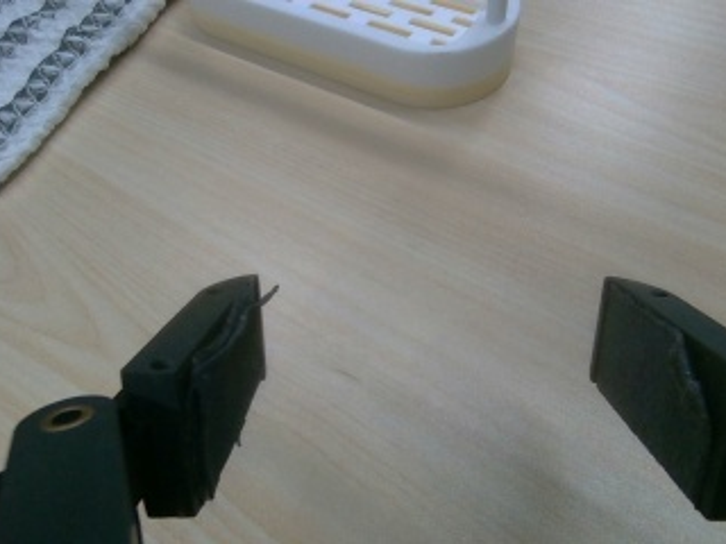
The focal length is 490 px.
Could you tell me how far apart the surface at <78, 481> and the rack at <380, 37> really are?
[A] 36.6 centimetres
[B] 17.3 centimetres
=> [B] 17.3 centimetres
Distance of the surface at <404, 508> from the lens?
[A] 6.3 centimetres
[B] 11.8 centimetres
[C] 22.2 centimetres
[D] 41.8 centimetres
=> [B] 11.8 centimetres
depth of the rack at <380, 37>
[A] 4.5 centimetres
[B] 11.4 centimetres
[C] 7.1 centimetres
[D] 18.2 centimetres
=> [D] 18.2 centimetres
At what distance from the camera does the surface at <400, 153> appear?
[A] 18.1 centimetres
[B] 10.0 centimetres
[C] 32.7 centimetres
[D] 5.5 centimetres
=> [A] 18.1 centimetres
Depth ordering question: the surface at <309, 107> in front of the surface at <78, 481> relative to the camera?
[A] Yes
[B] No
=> [B] No
